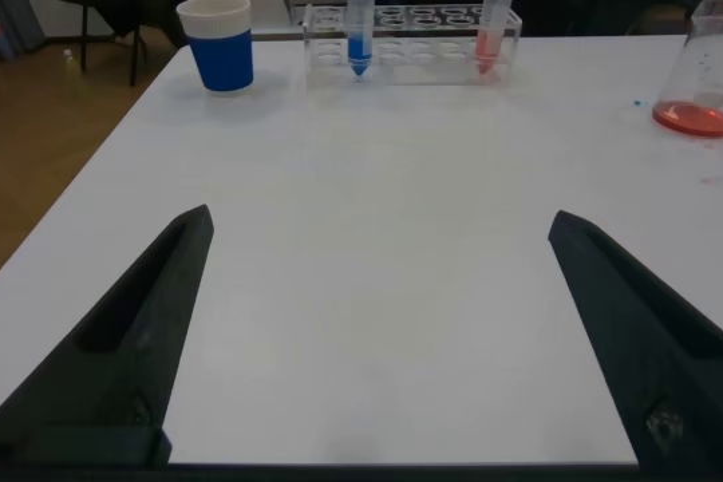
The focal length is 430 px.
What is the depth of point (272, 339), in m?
0.260
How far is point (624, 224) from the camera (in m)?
0.328
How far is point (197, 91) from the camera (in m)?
0.511
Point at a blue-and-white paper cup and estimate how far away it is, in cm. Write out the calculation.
Location: (224, 32)
Edges: (192, 46), (251, 44)
Span in the image = sqrt((251 - 192)^2 + (46 - 44)^2) = 59 px
True span: about 6.2 cm
Depth = focal length * true span / span in the image = 430 * 6.2 / 59 = 45.2 cm
